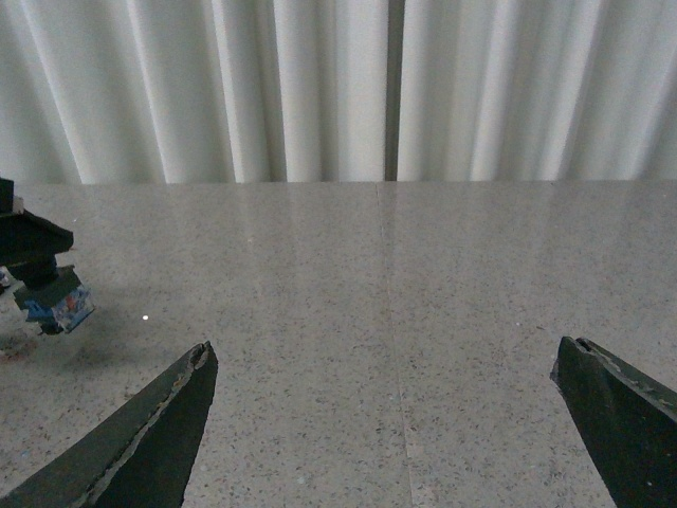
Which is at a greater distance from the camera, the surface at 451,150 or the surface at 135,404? the surface at 451,150
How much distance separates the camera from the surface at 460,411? 28.4 cm
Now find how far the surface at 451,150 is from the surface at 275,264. 38.9 cm
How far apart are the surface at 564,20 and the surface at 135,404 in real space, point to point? 71.1 cm
